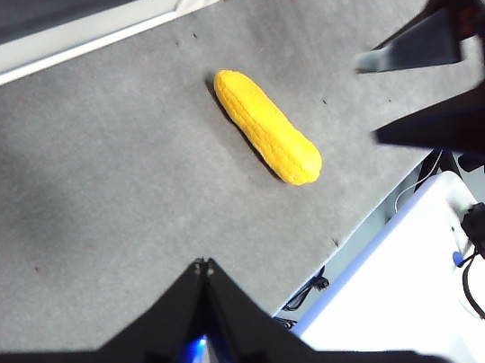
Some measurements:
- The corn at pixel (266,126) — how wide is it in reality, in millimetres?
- 42 mm
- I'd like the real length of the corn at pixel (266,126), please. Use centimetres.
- 13.8 cm
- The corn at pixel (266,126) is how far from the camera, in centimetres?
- 37.5 cm
